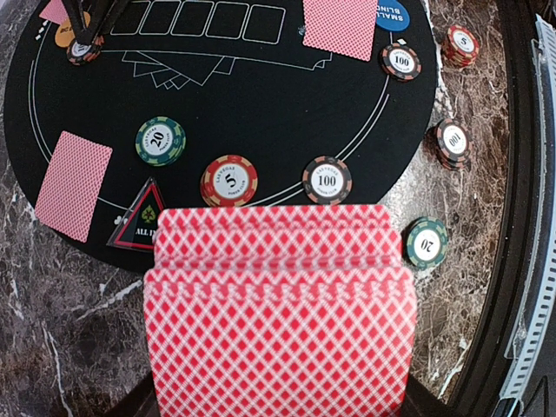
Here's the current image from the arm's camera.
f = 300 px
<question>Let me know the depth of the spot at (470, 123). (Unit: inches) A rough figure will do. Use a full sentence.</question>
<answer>The range from the camera to the spot at (470, 123) is 10 inches.</answer>
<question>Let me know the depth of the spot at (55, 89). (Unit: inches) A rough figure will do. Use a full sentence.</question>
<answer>The range from the camera to the spot at (55, 89) is 9 inches.</answer>
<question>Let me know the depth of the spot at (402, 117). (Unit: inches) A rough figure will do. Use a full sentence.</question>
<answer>The range from the camera to the spot at (402, 117) is 9 inches.</answer>
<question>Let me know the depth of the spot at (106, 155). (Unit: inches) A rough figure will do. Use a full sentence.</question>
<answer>The range from the camera to the spot at (106, 155) is 9 inches.</answer>
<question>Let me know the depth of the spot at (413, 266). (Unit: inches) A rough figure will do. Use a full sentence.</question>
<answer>The range from the camera to the spot at (413, 266) is 9 inches.</answer>
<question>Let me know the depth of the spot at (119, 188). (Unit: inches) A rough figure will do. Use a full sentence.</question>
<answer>The range from the camera to the spot at (119, 188) is 9 inches.</answer>
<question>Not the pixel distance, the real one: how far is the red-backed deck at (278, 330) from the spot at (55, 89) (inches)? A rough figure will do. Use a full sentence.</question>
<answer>The spot at (55, 89) lies at a distance from the red-backed deck at (278, 330) of about 13 inches.</answer>
